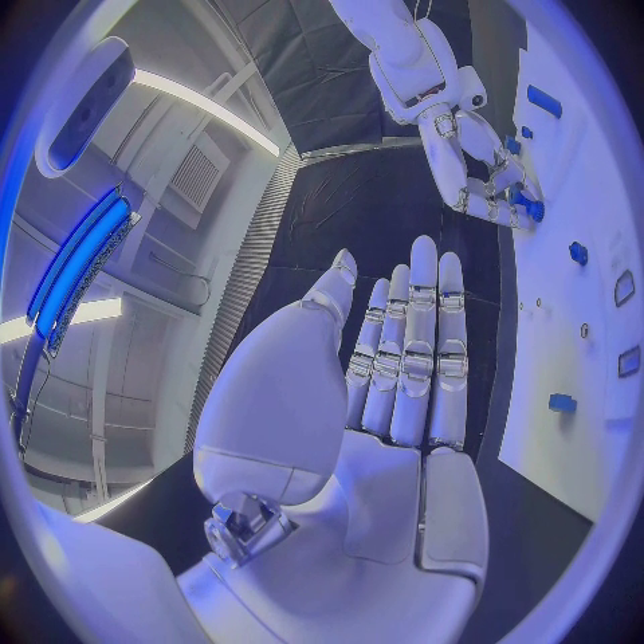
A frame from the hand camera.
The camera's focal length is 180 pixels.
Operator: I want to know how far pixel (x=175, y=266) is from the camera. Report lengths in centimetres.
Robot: 159
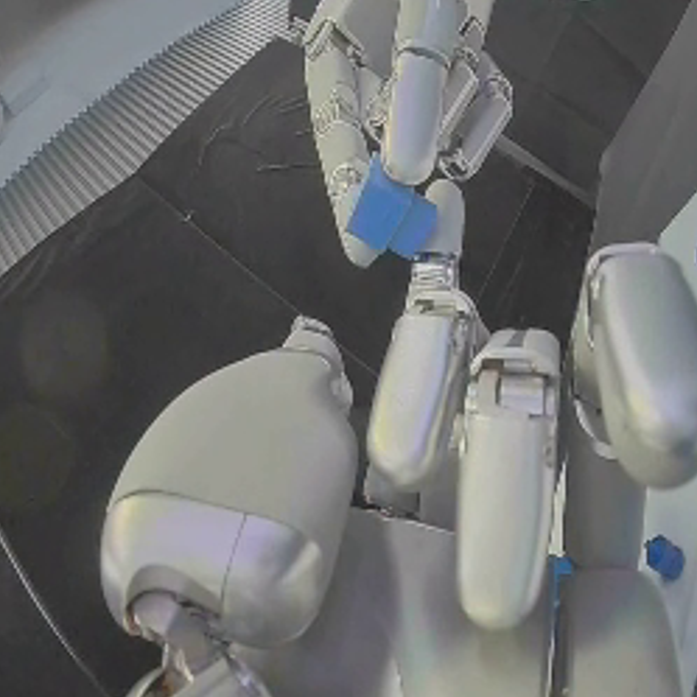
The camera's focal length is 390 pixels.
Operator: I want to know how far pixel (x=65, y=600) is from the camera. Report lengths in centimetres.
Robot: 55
